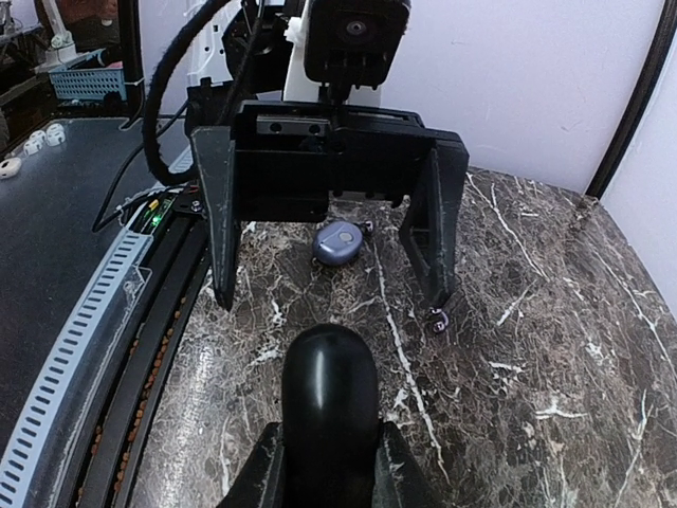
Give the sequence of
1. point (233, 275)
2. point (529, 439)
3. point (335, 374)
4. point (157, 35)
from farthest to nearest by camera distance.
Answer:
point (157, 35) > point (529, 439) > point (233, 275) > point (335, 374)

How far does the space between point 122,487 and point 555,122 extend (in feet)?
2.803

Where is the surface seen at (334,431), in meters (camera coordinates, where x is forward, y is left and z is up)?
(0.073, -0.001, -0.038)

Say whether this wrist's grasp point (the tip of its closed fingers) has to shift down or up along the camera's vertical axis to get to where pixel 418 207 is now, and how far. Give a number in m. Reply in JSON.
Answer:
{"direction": "up", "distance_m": 0.076}

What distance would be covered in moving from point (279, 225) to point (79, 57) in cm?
78.5

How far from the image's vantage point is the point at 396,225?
1.529ft

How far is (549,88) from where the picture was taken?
0.556 meters

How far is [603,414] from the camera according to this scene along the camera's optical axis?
284 mm

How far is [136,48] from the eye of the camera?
21.35 inches

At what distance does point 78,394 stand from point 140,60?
0.605 metres

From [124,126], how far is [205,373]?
55.1cm

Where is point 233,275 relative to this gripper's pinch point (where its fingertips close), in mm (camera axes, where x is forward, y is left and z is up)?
(44, 37, 44)

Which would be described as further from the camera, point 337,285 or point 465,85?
point 465,85

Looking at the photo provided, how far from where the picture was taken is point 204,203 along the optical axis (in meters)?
0.143

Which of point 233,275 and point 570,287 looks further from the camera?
point 570,287

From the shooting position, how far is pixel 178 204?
0.434 m

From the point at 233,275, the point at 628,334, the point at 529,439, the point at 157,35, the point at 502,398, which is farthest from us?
the point at 157,35

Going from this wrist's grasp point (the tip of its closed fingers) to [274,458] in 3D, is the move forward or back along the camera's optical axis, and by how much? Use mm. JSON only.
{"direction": "back", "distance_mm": 20}

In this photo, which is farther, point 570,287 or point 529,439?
point 570,287

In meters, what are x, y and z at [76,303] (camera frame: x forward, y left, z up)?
(0.312, 0.261, -0.050)

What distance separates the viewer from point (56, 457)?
7.94 inches

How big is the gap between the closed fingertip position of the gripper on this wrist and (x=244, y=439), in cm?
19.5

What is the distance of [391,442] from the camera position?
7.8cm

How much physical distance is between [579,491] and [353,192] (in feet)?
1.085

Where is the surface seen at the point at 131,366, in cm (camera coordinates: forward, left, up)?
(28.0, 17.5, -9.9)

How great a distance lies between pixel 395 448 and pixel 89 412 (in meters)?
0.285

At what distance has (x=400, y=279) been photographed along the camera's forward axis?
0.397 meters
